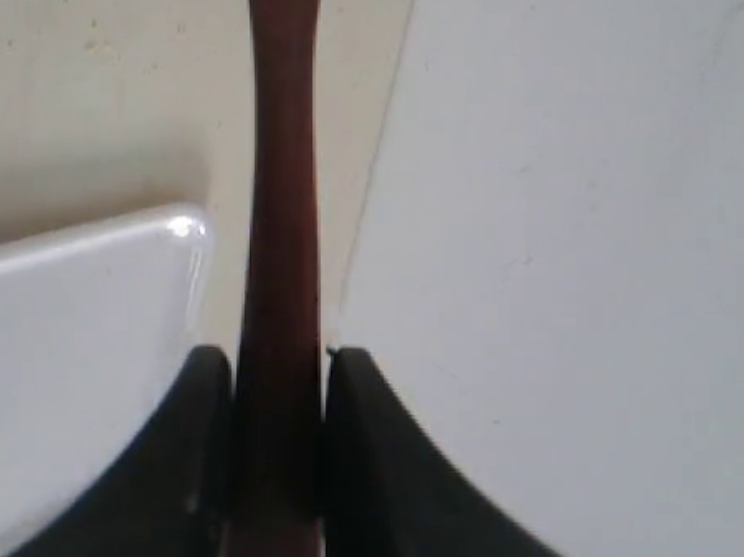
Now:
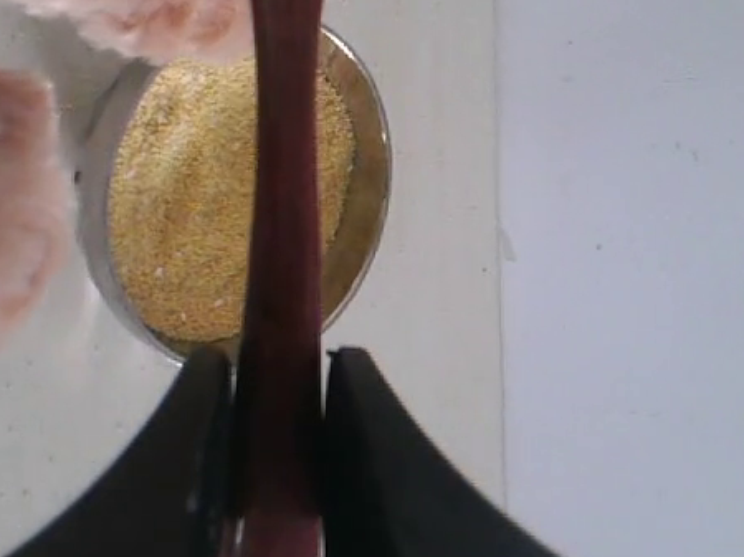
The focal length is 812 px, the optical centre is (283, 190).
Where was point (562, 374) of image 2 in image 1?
[455, 120]
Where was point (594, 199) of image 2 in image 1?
out of view
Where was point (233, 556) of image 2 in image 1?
moved
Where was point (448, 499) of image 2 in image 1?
on the gripper
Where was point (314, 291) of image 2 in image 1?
moved
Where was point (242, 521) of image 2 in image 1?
moved
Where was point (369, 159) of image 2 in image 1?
out of view
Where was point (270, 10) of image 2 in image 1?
moved
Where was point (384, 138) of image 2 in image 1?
out of view
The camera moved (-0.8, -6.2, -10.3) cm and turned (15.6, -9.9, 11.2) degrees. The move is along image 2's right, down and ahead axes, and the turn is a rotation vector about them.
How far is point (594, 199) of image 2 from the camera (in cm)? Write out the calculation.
Same point in image 1: out of view, so can't triangulate
Depth by eye ~ 46.8 cm
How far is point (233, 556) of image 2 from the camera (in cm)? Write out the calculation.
Same point in image 1: it moved, so can't triangulate
Depth by eye ~ 9.9 cm
